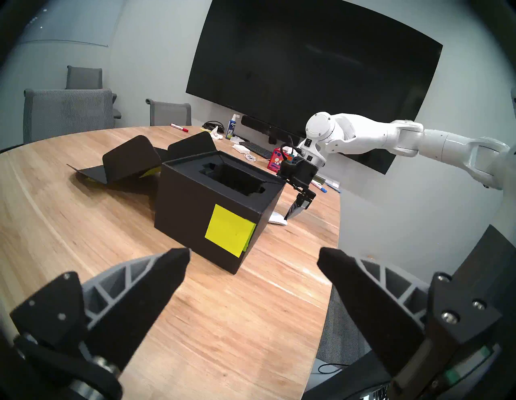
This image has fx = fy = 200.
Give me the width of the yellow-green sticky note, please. Approximately 0.081 m
